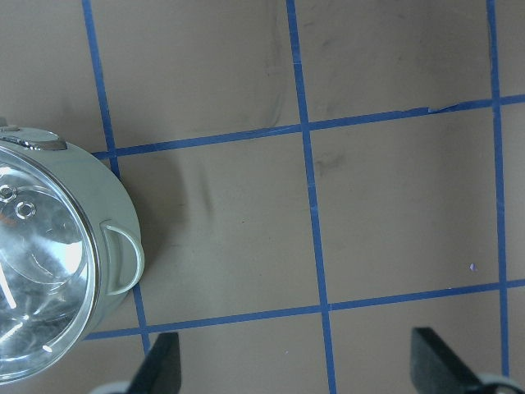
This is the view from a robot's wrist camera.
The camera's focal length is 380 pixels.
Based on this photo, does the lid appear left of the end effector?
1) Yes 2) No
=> 1
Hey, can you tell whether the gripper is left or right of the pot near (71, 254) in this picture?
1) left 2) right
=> 2
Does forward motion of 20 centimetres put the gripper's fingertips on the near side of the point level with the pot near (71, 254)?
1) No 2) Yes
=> 2
